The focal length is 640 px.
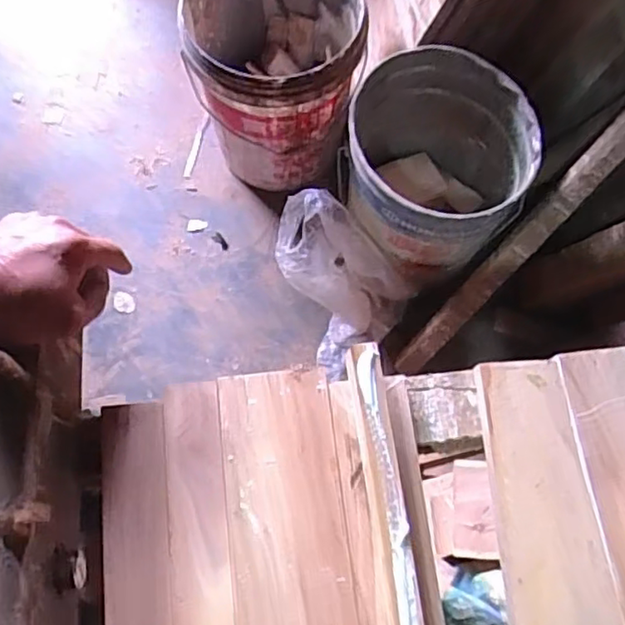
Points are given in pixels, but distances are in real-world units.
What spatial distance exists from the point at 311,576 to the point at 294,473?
7.6 centimetres

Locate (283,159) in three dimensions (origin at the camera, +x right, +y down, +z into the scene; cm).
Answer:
(-5.5, -29.6, 123.3)

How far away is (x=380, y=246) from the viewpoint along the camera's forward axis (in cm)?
114.4

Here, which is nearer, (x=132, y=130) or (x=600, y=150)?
(x=600, y=150)

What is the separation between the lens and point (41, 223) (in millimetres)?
482

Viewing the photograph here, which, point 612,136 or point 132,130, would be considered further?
point 132,130

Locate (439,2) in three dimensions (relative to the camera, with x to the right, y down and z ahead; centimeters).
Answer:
(19.8, -48.5, 99.8)

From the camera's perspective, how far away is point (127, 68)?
1504 mm

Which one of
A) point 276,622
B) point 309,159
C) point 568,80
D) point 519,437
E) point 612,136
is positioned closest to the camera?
point 276,622

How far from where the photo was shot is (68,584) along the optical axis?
487 millimetres

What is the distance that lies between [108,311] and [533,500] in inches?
38.41

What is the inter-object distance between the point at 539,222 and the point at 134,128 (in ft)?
3.012

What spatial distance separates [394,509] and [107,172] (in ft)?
3.824

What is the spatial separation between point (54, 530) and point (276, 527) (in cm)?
17.3

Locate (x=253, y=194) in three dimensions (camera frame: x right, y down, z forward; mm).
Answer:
(-127, -254, 1382)

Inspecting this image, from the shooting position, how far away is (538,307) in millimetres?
1194

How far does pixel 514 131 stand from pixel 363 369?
0.704 metres

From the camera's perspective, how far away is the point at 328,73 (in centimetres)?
102.7

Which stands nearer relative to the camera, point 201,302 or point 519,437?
point 519,437

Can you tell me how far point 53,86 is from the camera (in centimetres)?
148.7

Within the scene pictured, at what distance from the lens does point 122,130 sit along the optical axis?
1460mm

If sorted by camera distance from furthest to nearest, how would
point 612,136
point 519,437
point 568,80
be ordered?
point 568,80, point 612,136, point 519,437

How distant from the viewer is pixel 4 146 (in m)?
1.457
